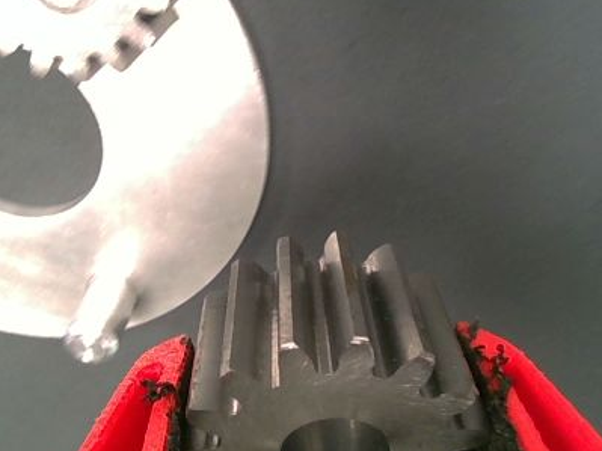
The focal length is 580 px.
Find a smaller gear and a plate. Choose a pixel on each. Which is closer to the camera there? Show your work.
Smaller gear: at (331, 435), depth ≈ 8.6 cm
Plate: at (190, 171), depth ≈ 15.9 cm
Depths: 8.6 < 15.9
Answer: smaller gear
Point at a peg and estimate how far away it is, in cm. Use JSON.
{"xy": [101, 322], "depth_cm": 15.8}
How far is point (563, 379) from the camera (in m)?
0.201
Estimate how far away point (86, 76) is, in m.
0.148
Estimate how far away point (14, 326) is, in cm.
18.9
